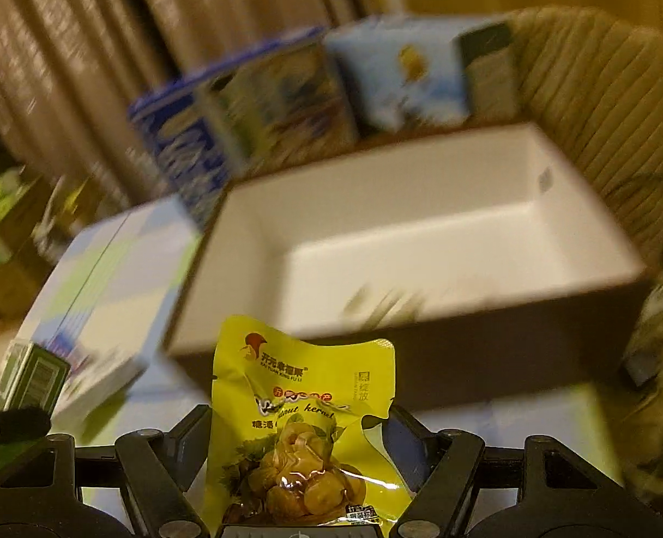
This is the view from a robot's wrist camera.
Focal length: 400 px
(1) How much farther away does the spot at pixel (x=197, y=383) sit than the yellow snack packet located at (x=306, y=429), in inches?
Solution: Approximately 6.2 inches
(2) Which is the more distant of the open box located at (x=409, y=245) and the medicine box located at (x=29, y=380)?
Solution: The open box
(3) Which would the camera see as farther away: the spot at pixel (x=547, y=348) or the spot at pixel (x=137, y=179)?
Solution: The spot at pixel (x=137, y=179)
(4) Tell me which of the spot at pixel (x=8, y=53) and the spot at pixel (x=47, y=147) sits nearer to the lens.
Solution: The spot at pixel (x=8, y=53)
(5) Next, the distance between the yellow snack packet located at (x=306, y=429) and the open box located at (x=409, y=245). [inches]
Solution: Approximately 13.9 inches
(6) Distance of the spot at pixel (x=40, y=97) from the lens, in inches?
Solution: Approximately 54.0 inches
(7) what depth is the spot at pixel (x=480, y=219) at
[inches]
Solution: Approximately 17.8 inches
